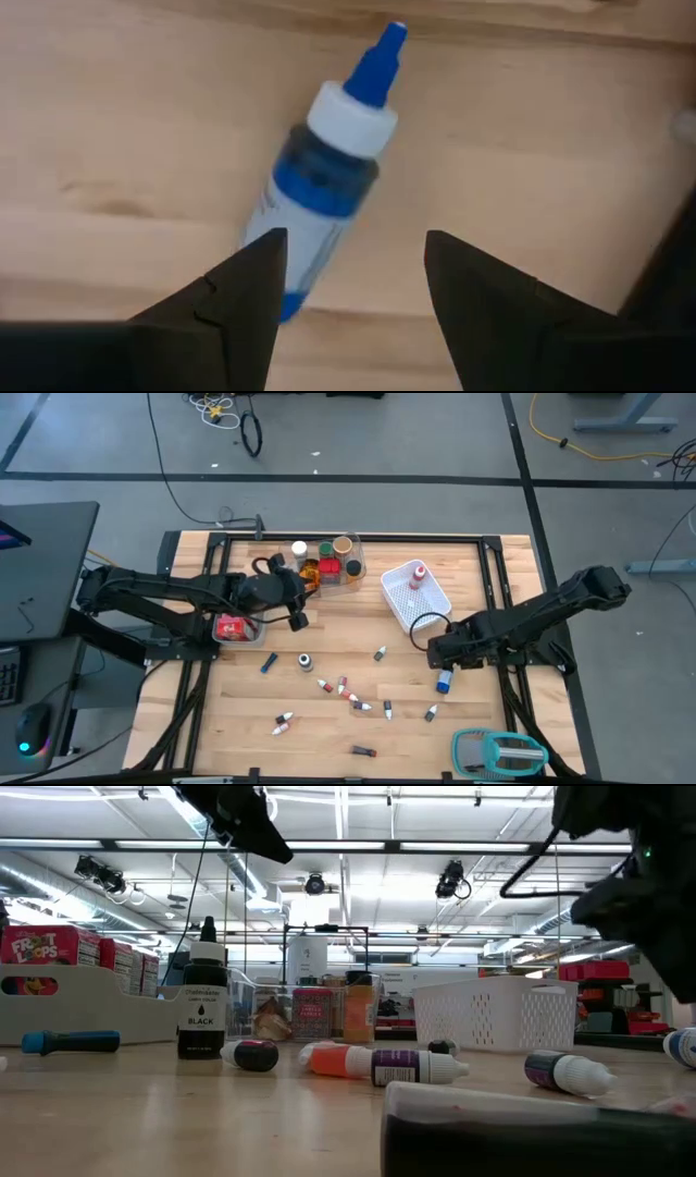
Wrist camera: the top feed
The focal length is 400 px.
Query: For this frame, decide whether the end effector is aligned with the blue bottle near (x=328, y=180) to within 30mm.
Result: Yes.
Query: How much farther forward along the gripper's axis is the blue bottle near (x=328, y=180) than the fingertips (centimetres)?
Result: Roughly 2.5cm.
